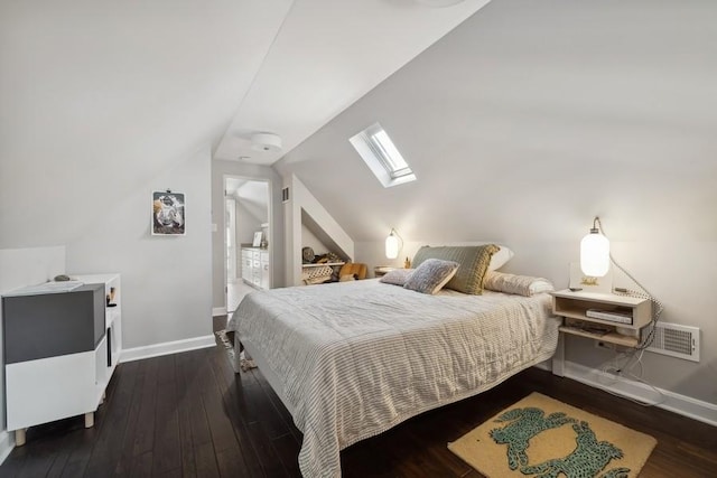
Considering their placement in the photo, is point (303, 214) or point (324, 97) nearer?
point (324, 97)

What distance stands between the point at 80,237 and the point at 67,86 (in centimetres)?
229

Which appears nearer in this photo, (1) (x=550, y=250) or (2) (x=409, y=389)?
(2) (x=409, y=389)

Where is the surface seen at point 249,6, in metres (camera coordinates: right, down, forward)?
(-0.46, -0.98, 1.34)

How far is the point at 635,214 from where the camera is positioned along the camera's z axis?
7.07ft

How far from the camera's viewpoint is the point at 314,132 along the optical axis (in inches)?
132

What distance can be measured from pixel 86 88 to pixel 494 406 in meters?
2.68

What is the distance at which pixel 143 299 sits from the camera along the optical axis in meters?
3.02

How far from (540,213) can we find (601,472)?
69.4 inches

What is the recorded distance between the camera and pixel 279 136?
11.1 ft

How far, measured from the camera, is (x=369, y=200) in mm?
4086

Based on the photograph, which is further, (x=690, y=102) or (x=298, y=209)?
(x=298, y=209)

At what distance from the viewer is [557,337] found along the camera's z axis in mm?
2449

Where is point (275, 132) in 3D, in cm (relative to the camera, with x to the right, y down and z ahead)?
(-86, -110, 328)

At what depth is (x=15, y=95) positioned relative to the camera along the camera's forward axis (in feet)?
3.11

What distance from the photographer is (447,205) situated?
324 centimetres

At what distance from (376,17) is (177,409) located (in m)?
2.61

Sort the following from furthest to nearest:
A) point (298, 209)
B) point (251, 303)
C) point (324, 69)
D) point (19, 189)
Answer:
point (298, 209), point (251, 303), point (324, 69), point (19, 189)

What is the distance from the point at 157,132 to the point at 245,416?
184cm

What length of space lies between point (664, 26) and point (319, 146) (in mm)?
2916

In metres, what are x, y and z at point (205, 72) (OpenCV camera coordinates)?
(-0.79, -0.86, 1.64)

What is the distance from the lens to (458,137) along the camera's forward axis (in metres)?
2.49

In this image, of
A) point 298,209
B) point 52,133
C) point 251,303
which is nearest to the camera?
point 52,133
